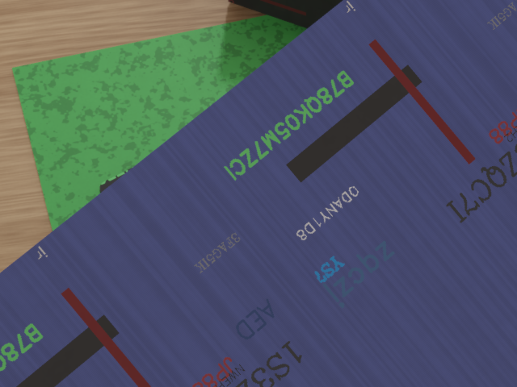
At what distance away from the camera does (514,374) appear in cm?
38.8

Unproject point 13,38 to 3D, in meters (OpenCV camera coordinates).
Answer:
(-0.089, -0.056, 0.620)

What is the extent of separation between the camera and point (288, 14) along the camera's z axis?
2.037 feet

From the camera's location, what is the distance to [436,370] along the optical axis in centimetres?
38.4

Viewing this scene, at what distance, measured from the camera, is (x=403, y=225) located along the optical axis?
389mm

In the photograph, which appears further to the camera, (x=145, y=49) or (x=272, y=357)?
(x=145, y=49)

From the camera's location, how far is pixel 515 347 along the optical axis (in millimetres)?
389

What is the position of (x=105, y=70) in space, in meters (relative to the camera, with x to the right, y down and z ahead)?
(-0.055, -0.044, 0.612)

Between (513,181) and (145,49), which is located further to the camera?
(145,49)

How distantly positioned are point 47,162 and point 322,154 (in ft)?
0.722

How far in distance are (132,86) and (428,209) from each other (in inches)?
9.30

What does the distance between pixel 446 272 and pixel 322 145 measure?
4.0 centimetres

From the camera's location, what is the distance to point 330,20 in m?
0.396

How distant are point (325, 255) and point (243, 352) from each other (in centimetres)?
2.9

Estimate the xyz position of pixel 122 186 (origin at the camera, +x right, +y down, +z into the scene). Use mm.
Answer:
(-30, -2, 377)

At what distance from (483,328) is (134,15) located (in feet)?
0.899

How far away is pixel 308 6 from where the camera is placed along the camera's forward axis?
2.008ft

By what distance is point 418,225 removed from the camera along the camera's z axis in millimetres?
390

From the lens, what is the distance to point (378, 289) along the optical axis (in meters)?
0.385

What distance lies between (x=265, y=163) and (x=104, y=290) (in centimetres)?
4.7
